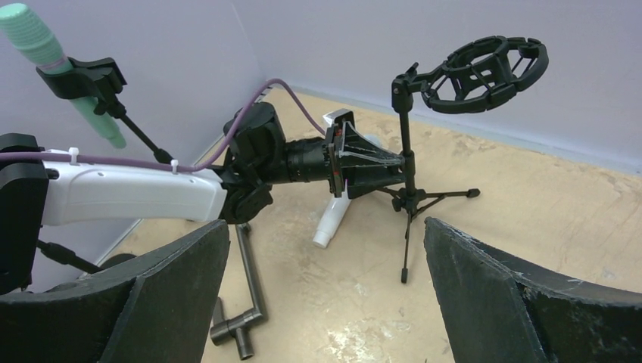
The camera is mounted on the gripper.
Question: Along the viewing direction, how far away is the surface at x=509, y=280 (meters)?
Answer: 0.082 meters or so.

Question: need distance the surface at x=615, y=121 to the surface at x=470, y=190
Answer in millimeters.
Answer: The distance is about 229 millimeters.

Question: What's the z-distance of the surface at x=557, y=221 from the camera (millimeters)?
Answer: Maybe 482 millimeters.

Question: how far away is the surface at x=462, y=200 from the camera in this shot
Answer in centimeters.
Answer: Depth: 54.3 centimeters.

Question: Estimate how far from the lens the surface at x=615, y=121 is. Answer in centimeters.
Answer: Close to 48.7 centimeters.

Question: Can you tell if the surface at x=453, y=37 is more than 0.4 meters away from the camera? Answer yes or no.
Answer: yes

